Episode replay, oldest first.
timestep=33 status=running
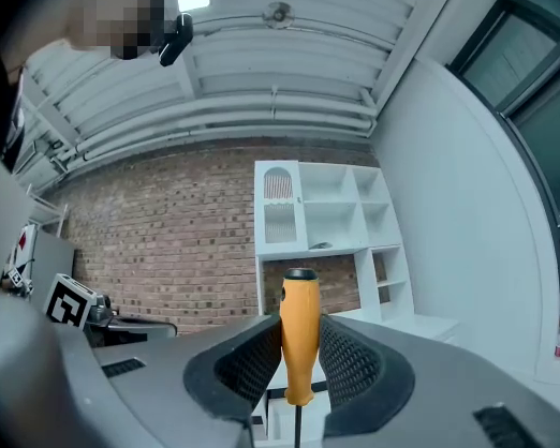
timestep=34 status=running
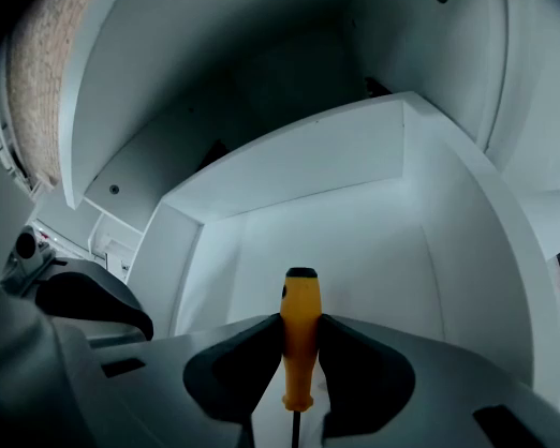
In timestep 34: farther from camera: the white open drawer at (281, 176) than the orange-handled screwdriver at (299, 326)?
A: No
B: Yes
B
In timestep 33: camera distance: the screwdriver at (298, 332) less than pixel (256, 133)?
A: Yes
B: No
A
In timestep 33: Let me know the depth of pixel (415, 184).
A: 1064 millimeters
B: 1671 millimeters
A
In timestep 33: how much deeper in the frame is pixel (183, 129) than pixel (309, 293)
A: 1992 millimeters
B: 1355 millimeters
B
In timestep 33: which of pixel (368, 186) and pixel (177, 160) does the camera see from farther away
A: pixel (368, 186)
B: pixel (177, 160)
B
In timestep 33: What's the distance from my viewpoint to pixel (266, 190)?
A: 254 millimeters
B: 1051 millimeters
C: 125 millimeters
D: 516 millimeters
B
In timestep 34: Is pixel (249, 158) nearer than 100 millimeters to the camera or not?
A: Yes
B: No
B
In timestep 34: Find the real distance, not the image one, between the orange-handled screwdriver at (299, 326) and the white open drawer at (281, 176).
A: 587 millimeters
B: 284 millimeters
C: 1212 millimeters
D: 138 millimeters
D
